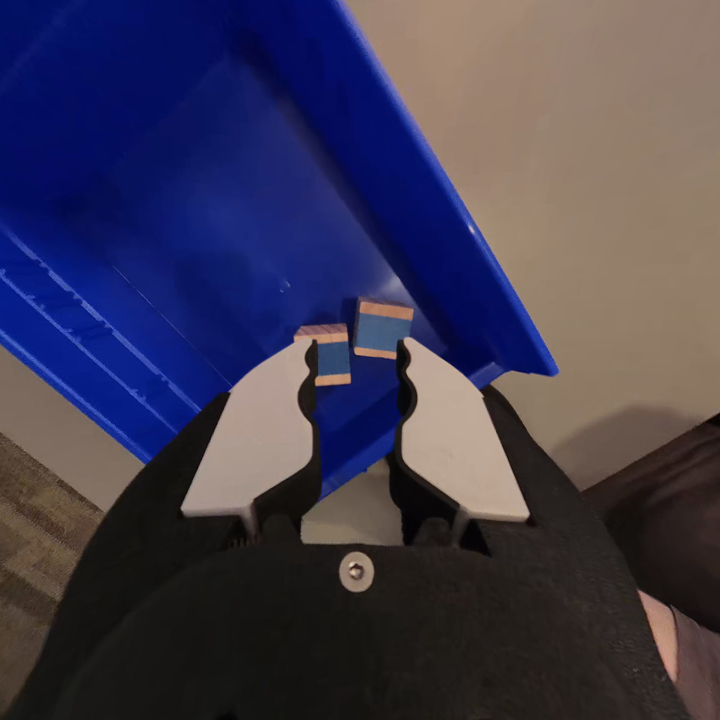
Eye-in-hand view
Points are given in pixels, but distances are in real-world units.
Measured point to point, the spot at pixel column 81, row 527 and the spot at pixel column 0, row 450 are 38.7 cm apart.
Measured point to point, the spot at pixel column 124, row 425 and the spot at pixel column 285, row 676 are 17.4 cm apart.
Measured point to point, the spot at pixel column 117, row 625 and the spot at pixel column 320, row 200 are 24.1 cm apart.
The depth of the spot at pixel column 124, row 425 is 16.6 cm.
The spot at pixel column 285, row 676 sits 3.9 cm from the camera.
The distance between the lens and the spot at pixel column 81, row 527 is 115.1 cm.
